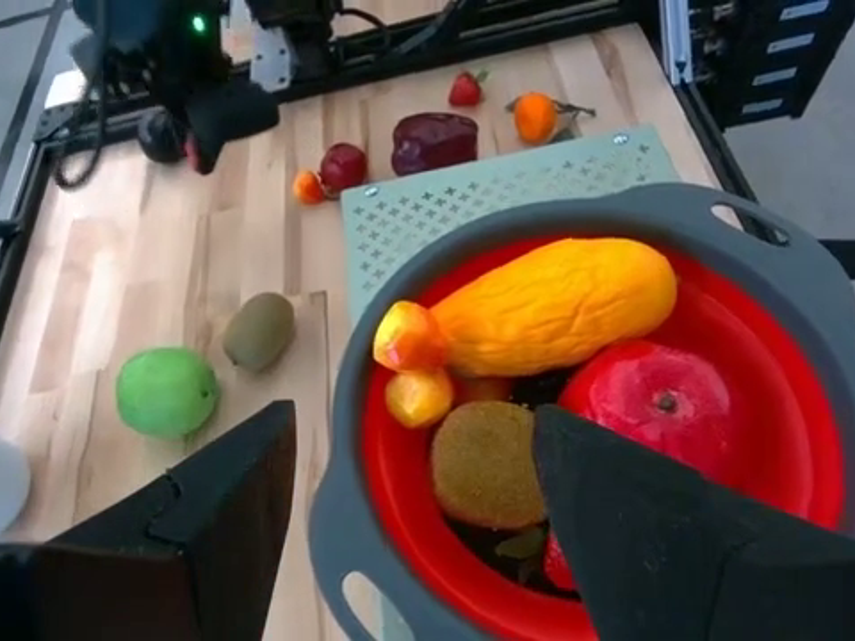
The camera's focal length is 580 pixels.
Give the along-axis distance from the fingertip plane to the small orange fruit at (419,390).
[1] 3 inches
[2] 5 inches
2
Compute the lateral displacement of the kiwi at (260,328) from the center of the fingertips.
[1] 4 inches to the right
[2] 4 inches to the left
2
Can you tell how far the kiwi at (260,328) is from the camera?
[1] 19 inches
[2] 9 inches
1
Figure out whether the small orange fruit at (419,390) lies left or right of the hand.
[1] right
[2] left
1
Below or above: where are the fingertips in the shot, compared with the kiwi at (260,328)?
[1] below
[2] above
1
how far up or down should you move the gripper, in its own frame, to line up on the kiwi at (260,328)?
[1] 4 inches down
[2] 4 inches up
1
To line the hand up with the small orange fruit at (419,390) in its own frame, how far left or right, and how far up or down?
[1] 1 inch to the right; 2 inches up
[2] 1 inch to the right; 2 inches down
2
